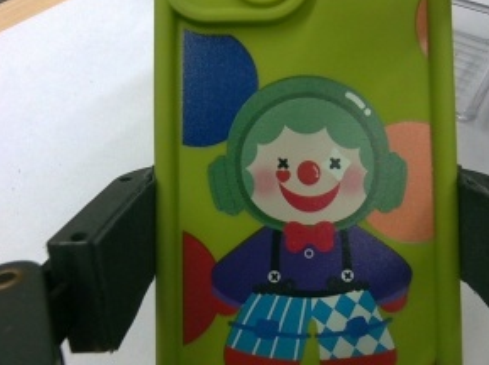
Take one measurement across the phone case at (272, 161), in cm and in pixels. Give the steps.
True size ~ 6.7 cm
Endpoints: (156, 163), (454, 160)
Size in the image = sqrt((454 - 156)**2 + (163 - 160)**2) = 298 px
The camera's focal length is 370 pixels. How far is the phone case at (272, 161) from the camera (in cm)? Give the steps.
Distance from the camera = focal length * true size / size in the image = 370 * 6.7 / 298 = 8.3 cm
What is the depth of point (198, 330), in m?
0.08
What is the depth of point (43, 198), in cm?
21.5
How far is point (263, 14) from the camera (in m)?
0.08
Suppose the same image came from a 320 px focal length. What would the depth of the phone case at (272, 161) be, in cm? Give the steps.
Distance from the camera = focal length * true size / size in the image = 320 * 6.7 / 298 = 7.2 cm
